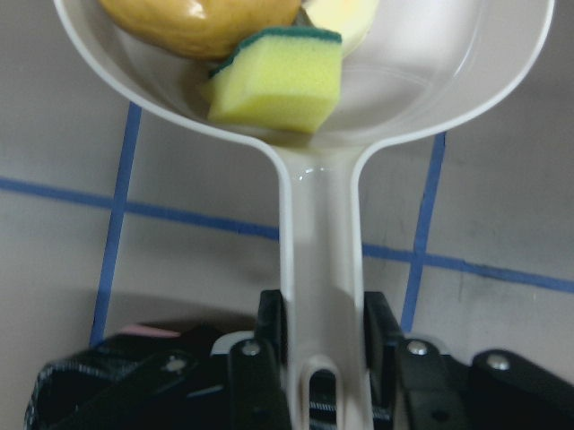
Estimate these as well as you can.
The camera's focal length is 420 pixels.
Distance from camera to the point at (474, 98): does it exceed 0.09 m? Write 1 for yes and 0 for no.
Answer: 1
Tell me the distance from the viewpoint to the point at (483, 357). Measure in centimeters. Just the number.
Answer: 10.6
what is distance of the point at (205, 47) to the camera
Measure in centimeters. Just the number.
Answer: 19.9
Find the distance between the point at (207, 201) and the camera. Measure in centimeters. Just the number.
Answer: 32.5
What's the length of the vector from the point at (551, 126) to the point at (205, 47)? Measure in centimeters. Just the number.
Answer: 28.0
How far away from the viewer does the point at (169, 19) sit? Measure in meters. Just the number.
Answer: 0.185
